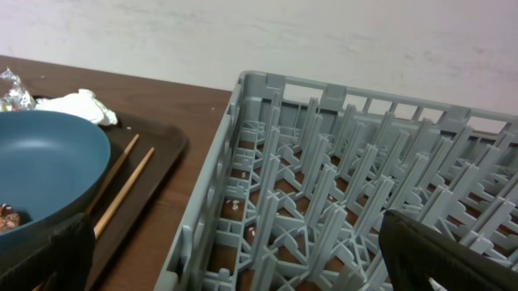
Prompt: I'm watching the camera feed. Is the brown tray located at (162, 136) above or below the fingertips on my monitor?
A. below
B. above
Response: B.

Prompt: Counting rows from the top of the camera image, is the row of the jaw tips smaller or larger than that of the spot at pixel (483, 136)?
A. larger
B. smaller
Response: A.

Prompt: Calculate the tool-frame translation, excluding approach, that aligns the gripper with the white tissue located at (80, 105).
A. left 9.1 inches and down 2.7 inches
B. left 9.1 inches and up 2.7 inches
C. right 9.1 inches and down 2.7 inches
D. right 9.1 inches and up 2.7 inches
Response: A.

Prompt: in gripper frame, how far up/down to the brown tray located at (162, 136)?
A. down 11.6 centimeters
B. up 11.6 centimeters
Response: A.

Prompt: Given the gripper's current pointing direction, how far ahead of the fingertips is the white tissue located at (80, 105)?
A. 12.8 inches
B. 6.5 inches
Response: A.

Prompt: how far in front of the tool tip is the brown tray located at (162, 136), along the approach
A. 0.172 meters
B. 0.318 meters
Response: B.

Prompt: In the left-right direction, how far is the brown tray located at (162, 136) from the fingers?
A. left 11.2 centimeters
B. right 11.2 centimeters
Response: A.

